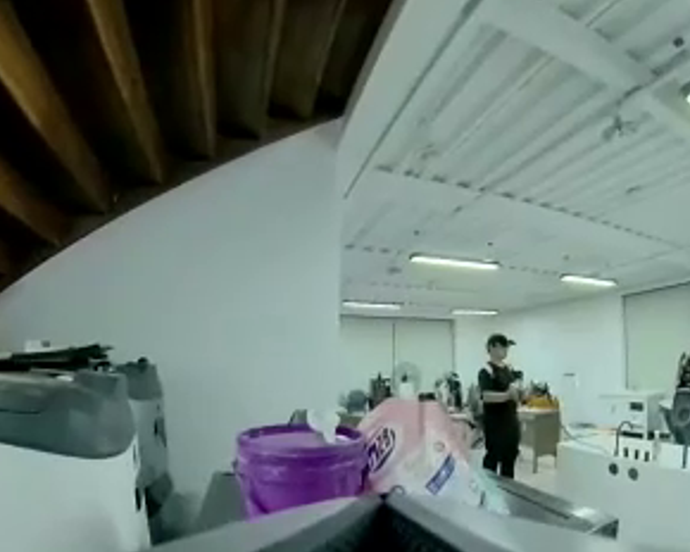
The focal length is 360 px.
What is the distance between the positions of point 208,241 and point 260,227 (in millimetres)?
271

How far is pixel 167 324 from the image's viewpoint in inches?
62.03

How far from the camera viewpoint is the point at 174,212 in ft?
5.46

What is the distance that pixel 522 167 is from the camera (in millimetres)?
2542

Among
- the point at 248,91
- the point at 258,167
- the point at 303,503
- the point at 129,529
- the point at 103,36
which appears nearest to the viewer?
the point at 303,503

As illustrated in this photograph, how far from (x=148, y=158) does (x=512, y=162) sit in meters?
2.37

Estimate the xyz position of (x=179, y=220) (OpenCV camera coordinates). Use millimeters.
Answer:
(-795, -279, 1666)

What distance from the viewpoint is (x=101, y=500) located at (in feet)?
1.35

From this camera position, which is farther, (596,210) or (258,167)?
(596,210)

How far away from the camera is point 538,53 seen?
1.52 metres

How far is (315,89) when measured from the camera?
1642 millimetres

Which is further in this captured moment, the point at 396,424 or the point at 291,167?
the point at 291,167

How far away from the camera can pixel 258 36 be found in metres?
1.17

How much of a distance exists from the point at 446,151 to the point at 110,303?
2258 millimetres

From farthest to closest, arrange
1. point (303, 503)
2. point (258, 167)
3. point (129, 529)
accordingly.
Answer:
point (258, 167), point (129, 529), point (303, 503)

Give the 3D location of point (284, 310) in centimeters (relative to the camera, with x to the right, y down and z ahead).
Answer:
(-31.1, 17.4, 181.4)

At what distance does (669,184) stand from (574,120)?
136.4cm

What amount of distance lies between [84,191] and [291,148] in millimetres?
1045

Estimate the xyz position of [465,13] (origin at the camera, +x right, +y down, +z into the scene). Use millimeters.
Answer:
(429, -1002, 1165)

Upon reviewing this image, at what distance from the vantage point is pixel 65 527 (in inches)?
13.77

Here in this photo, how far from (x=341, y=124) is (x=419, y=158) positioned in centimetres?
78.4

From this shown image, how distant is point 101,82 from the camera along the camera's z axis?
0.95m
